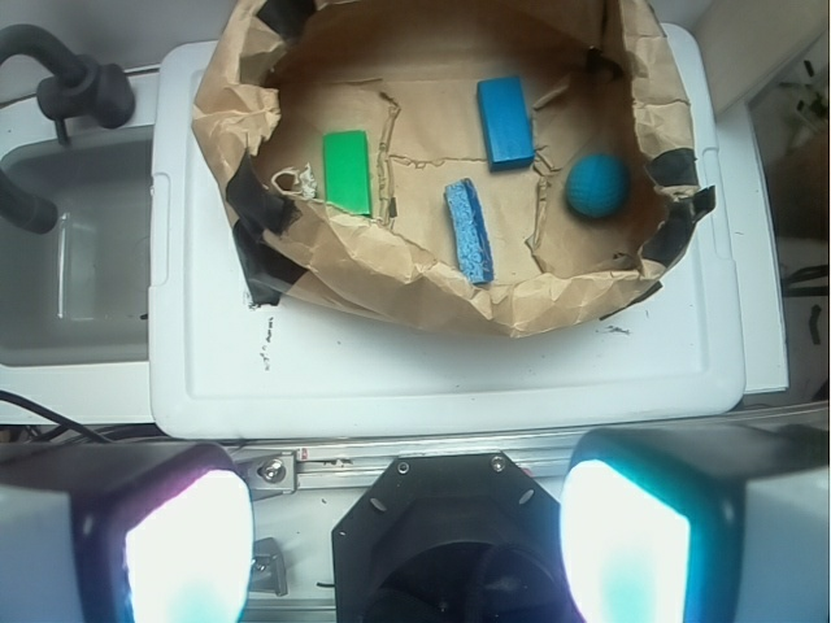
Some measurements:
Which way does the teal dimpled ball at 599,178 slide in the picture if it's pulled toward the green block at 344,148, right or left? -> Left.
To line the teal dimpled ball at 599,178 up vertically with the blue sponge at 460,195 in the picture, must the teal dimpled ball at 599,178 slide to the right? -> No.
